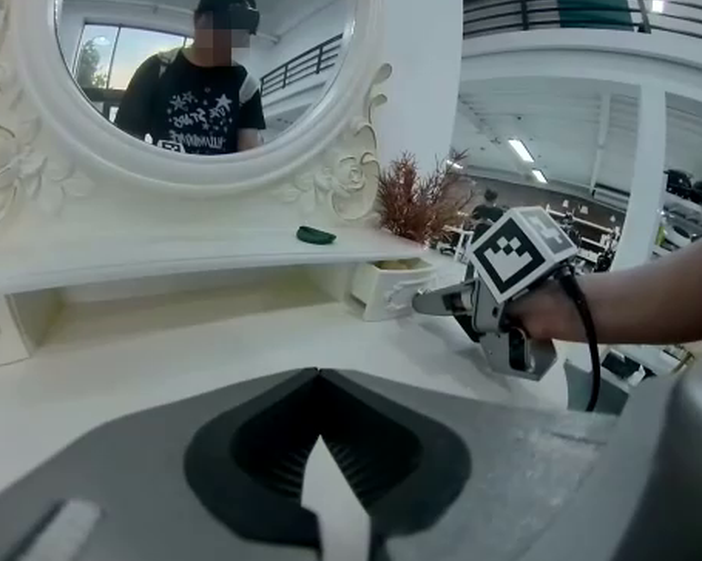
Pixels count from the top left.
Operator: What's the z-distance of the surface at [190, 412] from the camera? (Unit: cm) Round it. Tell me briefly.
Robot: Maybe 6 centimetres.
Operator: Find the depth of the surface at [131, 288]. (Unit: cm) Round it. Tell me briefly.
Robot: Estimated at 22 centimetres.
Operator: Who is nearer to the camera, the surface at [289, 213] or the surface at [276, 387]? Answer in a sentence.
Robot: The surface at [276, 387] sits closer.
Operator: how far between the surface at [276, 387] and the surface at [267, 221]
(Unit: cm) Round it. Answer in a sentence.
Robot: It comes to 29 centimetres.
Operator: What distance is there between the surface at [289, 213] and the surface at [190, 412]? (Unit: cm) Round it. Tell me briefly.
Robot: 32 centimetres or so.
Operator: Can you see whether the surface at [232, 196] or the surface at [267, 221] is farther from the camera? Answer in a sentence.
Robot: It's the surface at [267, 221].
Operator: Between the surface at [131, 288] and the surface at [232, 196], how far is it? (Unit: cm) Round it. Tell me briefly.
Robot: approx 18 centimetres
